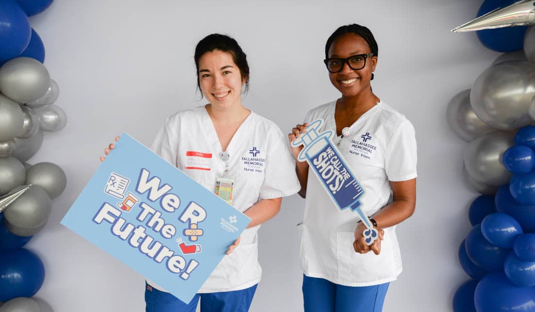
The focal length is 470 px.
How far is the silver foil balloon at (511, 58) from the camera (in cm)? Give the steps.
Edge pixels: (492, 63), (526, 58)
Real size ≈ 17.8 cm
Size in pixels = √((526 − 492)² + (63 − 58)²) = 34 px
Distance from the camera = focal length × real size / size in pixels = 470 × 17.8 / 34 = 246.1 cm
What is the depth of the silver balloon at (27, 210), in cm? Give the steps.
Edge pixels: (8, 223), (45, 191)
Real size ≈ 22.5 cm
Size in pixels = √((45 − 8)² + (223 − 191)²) = 49 px
Distance from the camera = focal length × real size / size in pixels = 470 × 22.5 / 49 = 215.8 cm
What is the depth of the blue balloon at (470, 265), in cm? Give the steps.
Edge pixels: (459, 246), (480, 279)
Real size ≈ 20.3 cm
Size in pixels = √((480 − 459)² + (279 − 246)²) = 39 px
Distance from the camera = focal length × real size / size in pixels = 470 × 20.3 / 39 = 244.6 cm
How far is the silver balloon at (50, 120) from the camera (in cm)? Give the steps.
Edge pixels: (38, 117), (67, 117)
Real size ≈ 14.7 cm
Size in pixels = 67 − 38 = 29 px
Distance from the camera = focal length × real size / size in pixels = 470 × 14.7 / 29 = 238.2 cm
